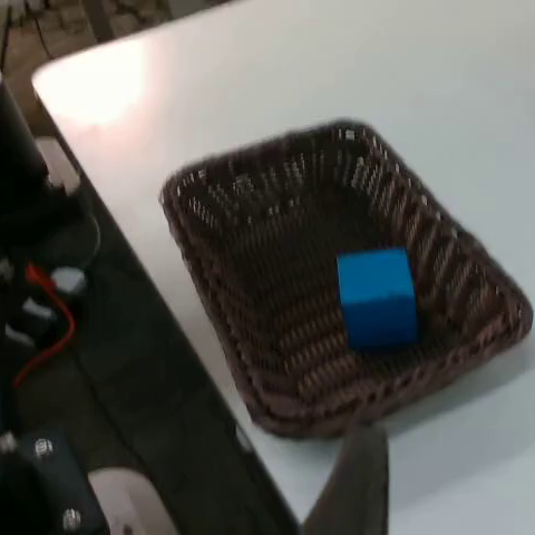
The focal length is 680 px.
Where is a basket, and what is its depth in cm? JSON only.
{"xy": [262, 216], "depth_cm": 60.3}
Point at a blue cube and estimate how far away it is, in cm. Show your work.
Location: (377, 290)
Edges: (371, 250), (384, 345)
Span in pixels = √((384 − 371)² + (345 − 250)²) = 96 px
True span ≈ 6.8 cm
Depth = focal length × true span ÷ span in pixels = 680 × 6.8 ÷ 96 = 48.2 cm
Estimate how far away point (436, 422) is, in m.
0.451
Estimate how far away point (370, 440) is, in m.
0.107
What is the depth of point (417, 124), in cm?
70.3
